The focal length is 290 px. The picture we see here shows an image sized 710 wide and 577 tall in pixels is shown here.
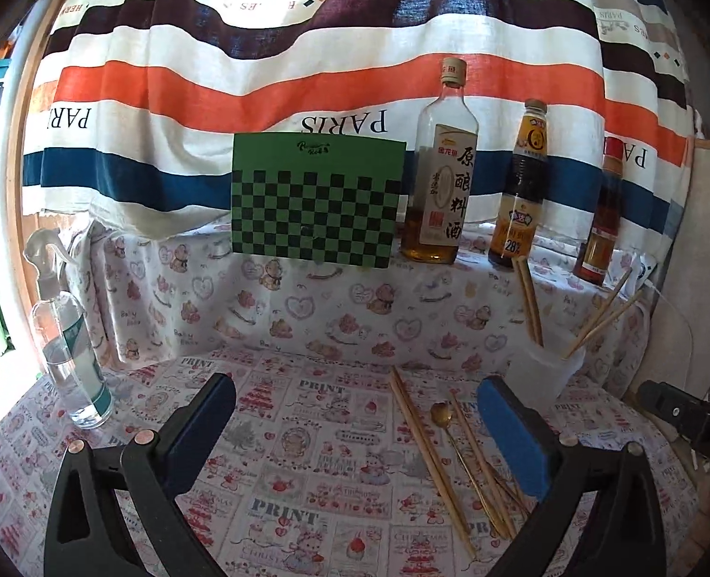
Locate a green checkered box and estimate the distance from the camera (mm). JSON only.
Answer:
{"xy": [315, 205], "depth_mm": 274}

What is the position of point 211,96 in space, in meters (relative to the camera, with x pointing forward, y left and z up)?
(0.288, 0.194, 0.261)

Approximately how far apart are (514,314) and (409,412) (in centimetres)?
18.9

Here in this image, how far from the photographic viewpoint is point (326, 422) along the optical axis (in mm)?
276

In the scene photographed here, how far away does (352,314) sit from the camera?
341mm

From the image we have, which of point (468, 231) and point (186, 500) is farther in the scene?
point (468, 231)

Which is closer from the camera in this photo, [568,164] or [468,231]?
[568,164]

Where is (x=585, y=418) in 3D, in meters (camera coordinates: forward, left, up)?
(0.279, -0.329, -0.183)

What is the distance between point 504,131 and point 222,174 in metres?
0.387

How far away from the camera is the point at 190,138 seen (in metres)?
0.294

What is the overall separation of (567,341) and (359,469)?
29.6 centimetres

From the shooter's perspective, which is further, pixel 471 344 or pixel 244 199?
pixel 471 344

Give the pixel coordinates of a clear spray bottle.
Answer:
(68, 341)

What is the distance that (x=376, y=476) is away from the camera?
218mm

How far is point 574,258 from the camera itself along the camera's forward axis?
419mm

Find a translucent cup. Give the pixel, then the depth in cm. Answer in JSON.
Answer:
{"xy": [542, 369], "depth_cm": 25.9}

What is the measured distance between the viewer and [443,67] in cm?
25.1

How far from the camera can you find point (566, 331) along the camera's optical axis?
303 millimetres

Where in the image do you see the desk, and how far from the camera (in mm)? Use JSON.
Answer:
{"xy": [271, 447], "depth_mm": 233}

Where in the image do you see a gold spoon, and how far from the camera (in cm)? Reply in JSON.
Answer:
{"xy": [442, 413], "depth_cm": 28.8}

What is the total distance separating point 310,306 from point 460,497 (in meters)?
0.265

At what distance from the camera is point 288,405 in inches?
11.47
